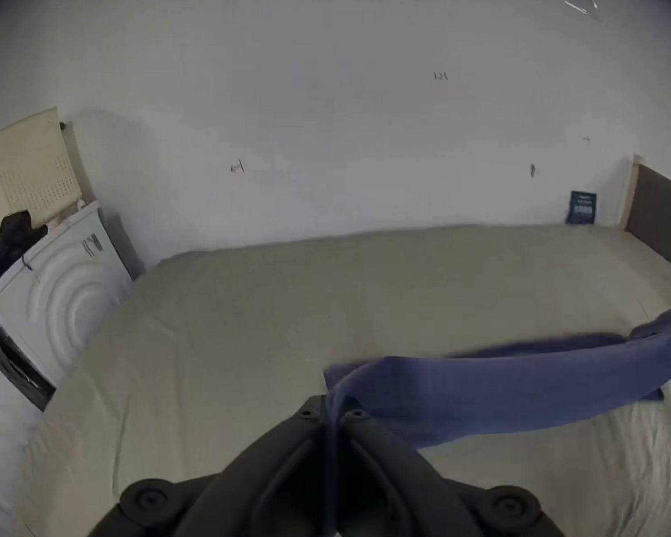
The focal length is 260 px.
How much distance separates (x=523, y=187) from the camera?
699mm

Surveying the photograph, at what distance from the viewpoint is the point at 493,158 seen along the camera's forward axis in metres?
0.66

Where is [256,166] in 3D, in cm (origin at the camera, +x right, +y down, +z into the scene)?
(-24.2, -32.0, 73.1)

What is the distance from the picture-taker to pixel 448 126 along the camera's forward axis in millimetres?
633

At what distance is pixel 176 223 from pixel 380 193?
744 mm

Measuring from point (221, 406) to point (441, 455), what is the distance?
31.8 centimetres

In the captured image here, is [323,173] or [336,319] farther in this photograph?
[323,173]

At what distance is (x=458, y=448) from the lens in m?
0.23

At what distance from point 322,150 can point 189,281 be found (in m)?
0.54

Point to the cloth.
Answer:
(484, 395)

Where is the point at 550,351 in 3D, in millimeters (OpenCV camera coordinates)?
(362, 129, 311)

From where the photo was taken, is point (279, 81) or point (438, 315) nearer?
point (438, 315)

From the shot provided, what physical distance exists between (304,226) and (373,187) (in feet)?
0.84

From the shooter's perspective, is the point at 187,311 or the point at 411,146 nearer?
the point at 187,311

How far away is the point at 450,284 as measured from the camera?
0.50m

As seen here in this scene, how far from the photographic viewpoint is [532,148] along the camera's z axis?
2.039 feet

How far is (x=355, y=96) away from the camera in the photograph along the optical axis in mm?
610

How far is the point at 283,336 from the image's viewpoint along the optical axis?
44.1 cm
